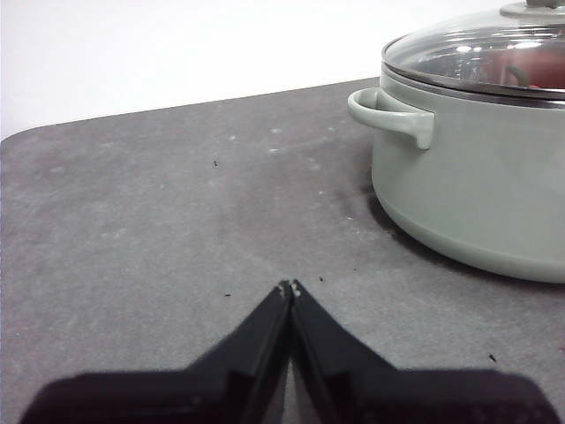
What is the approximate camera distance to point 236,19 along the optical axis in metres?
0.708

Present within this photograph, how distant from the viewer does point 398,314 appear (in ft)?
0.918

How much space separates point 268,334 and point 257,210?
32.3 centimetres

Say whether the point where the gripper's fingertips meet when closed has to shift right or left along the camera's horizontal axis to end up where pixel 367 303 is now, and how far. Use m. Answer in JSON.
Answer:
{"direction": "right", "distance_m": 0.057}

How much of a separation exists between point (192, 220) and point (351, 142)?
0.808 ft

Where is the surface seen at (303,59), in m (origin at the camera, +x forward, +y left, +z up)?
(0.771, -0.027, 0.294)

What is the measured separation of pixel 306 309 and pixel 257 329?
0.017m

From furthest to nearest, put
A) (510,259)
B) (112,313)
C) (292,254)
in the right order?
(292,254), (112,313), (510,259)

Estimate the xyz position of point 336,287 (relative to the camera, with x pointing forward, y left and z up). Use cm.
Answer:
(30.9, -3.7, -5.8)

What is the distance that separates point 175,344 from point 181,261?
92 mm

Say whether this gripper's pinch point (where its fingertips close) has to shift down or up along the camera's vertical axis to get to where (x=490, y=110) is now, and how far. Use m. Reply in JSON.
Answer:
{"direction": "up", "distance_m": 0.085}

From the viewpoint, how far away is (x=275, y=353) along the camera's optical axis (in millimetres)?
100

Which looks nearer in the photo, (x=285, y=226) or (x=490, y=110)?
(x=490, y=110)

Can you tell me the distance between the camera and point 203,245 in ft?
1.217

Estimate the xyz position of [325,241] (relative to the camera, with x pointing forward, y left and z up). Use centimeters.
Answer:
(36.0, -3.3, -2.6)

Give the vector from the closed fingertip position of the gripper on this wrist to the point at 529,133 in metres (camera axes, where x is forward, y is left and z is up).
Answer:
(0.091, -0.133, 0.071)

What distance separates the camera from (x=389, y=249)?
0.340m

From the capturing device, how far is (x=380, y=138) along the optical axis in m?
0.326

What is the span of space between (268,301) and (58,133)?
0.698 meters

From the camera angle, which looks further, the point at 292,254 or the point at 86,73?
the point at 86,73

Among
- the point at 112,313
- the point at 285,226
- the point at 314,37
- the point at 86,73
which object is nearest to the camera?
the point at 112,313

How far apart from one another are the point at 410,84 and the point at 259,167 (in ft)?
0.851

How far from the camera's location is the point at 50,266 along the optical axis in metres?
0.361

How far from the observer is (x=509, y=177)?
0.239 meters

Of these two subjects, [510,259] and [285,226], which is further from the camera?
[285,226]

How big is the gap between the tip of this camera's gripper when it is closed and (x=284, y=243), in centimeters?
23.0

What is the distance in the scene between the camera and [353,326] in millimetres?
275
